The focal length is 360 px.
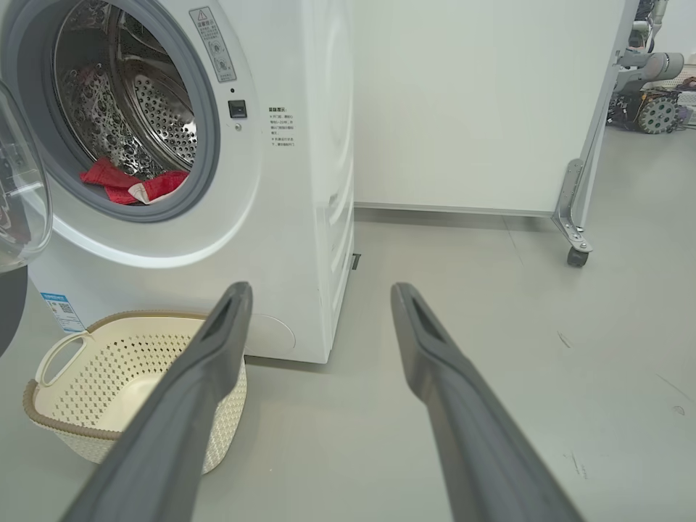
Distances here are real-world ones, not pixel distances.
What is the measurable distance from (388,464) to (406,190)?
2.531ft

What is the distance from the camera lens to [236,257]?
1.757 feet

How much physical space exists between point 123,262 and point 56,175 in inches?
6.22

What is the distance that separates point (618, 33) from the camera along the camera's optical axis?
32.66 inches

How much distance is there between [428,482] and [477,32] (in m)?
0.911

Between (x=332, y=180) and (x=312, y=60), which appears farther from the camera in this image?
(x=332, y=180)

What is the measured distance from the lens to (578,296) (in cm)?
88.0

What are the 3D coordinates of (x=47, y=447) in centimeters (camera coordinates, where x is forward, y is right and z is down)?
(50.7, -48.7, 30.3)

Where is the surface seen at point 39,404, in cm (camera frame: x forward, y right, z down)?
(41.5, -40.6, 18.8)

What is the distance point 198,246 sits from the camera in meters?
0.545

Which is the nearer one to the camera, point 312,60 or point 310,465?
point 312,60

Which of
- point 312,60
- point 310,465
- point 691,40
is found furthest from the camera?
point 691,40

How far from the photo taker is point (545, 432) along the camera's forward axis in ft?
1.902

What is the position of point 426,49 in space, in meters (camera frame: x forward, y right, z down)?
(0.894, 0.179, -0.491)

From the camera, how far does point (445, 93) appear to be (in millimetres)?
939

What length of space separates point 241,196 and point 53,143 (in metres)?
0.308

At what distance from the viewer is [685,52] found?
7.469ft

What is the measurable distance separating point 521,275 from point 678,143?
1689mm

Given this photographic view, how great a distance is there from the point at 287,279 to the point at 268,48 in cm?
29.8

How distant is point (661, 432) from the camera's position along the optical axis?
0.583 metres

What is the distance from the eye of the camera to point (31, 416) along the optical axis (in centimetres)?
37.9

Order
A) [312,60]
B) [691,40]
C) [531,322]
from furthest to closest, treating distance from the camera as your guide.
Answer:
1. [691,40]
2. [531,322]
3. [312,60]

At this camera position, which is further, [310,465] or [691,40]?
[691,40]
